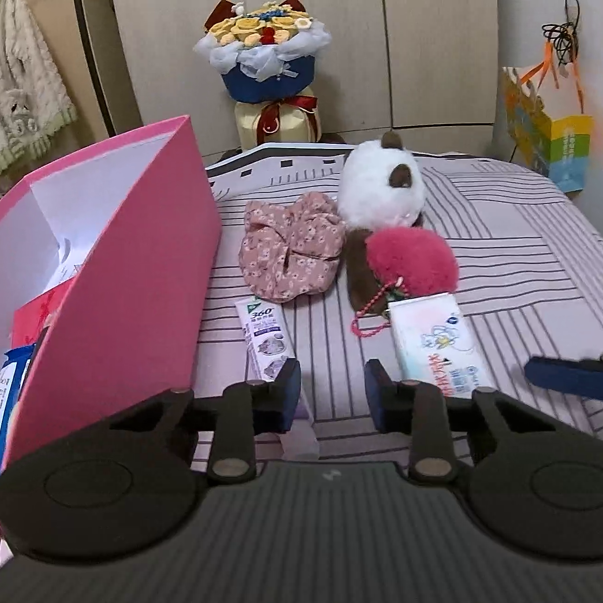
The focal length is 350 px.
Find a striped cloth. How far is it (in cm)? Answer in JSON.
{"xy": [535, 260], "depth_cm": 25.1}
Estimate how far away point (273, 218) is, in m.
0.26
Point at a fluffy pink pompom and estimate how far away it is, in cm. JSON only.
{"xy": [412, 262], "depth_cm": 21.0}
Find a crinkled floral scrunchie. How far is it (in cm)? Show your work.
Position in the image: (291, 253)
Endpoints: (237, 256), (345, 239)
Size in pixels = sqrt((345 - 237)^2 + (256 - 239)^2) = 109 px
Actual size ≈ 8.0 cm
Distance from the camera = focal length * actual size / size in pixels = 350 * 8.0 / 109 = 25.7 cm
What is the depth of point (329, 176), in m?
0.37
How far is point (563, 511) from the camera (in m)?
0.04
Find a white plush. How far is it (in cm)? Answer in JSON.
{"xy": [384, 188], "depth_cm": 23.2}
